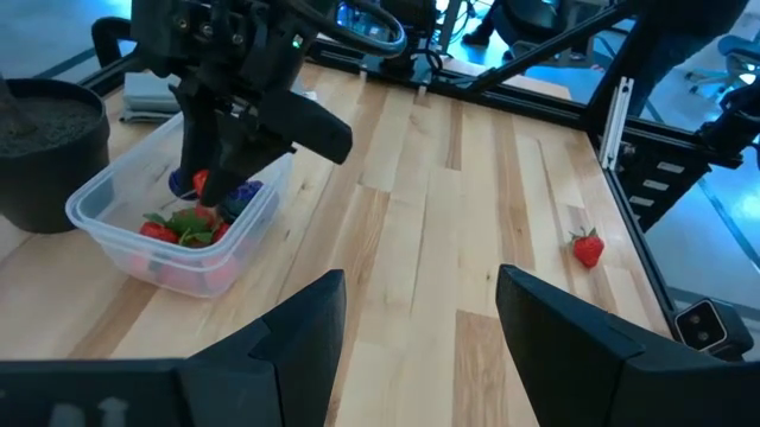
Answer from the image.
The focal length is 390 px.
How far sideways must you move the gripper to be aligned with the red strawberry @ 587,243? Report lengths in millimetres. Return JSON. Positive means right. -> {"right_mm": 222}
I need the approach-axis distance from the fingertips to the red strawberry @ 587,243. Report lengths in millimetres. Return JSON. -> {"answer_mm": 307}
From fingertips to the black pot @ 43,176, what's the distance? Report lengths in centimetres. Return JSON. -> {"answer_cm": 33.9}
